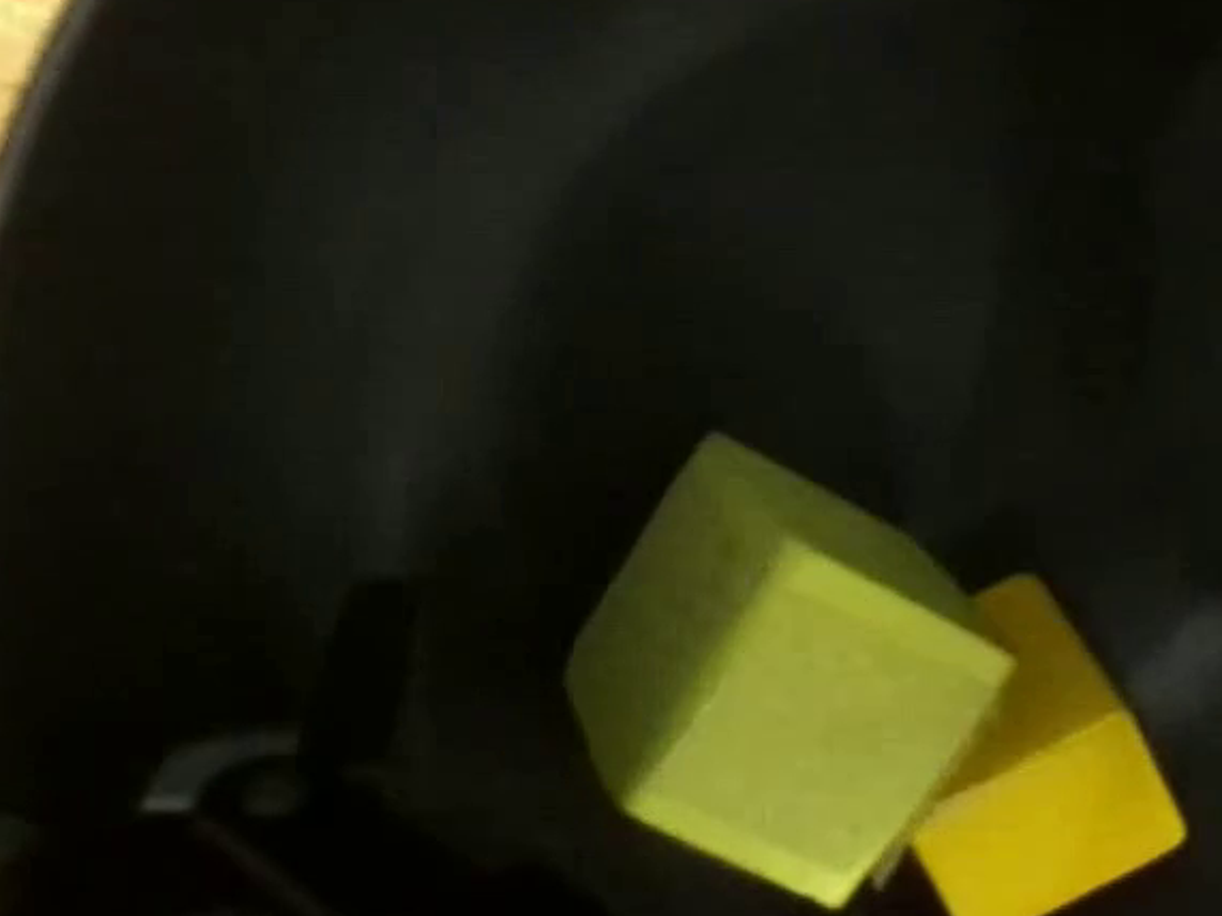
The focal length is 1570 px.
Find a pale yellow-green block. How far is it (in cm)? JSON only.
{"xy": [788, 666], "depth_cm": 15.1}
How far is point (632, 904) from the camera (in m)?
0.179
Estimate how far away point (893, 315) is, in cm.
17.3
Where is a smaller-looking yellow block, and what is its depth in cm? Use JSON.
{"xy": [1054, 816], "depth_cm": 17.1}
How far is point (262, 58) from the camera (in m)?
0.116
